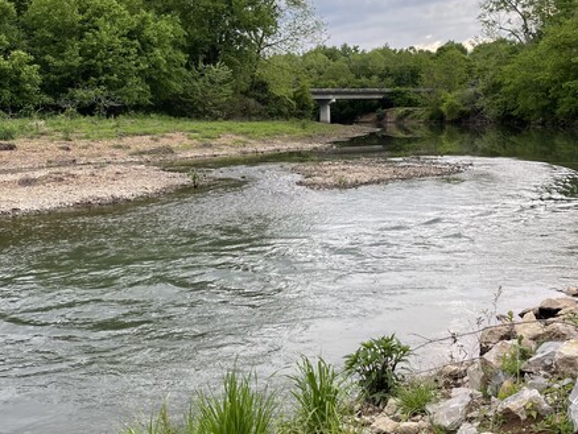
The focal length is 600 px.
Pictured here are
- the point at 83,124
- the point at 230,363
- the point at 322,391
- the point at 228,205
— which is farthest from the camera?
the point at 83,124

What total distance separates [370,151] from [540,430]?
129 feet

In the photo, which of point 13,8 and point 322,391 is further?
point 13,8

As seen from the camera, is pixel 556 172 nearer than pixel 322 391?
No

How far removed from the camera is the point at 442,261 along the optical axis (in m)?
13.2

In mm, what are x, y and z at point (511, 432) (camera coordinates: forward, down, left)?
(4990, 1762, -1820)

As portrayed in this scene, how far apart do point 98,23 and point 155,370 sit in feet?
155

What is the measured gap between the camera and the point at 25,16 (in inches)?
1895

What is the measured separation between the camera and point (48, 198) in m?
21.2

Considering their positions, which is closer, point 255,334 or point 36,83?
point 255,334

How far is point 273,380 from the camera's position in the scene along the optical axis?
7.52 metres

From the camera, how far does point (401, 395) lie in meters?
6.25

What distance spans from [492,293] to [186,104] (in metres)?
50.5

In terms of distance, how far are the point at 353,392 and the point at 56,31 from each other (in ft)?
162

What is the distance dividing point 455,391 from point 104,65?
48.2 metres

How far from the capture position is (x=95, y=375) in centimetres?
774

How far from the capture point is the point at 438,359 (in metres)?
8.12

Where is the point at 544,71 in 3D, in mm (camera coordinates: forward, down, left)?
(58930, -14161, -24871)

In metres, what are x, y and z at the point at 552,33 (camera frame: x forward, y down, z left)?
(59.40, -18.04, -25.86)

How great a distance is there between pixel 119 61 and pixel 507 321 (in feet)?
154

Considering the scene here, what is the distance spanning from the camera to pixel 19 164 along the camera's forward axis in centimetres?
2944

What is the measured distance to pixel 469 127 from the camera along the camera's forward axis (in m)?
73.7

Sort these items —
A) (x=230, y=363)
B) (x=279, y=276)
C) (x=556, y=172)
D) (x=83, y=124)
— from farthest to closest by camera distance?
(x=83, y=124), (x=556, y=172), (x=279, y=276), (x=230, y=363)
